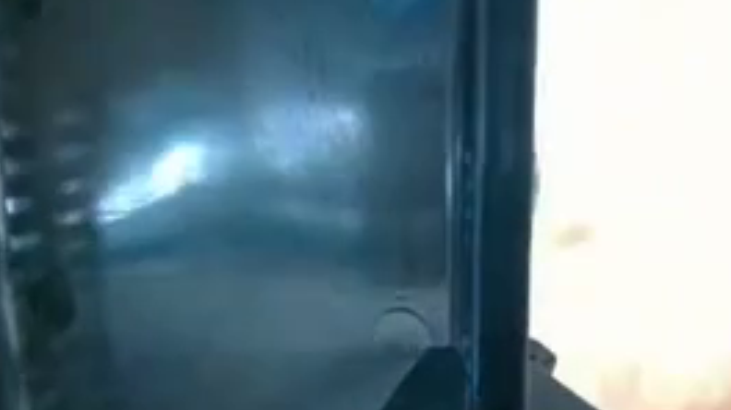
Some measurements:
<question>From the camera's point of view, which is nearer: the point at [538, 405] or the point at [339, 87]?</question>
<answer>point at [538, 405]</answer>
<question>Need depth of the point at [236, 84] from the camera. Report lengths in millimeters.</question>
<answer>174</answer>
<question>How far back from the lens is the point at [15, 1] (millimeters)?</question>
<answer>176</answer>
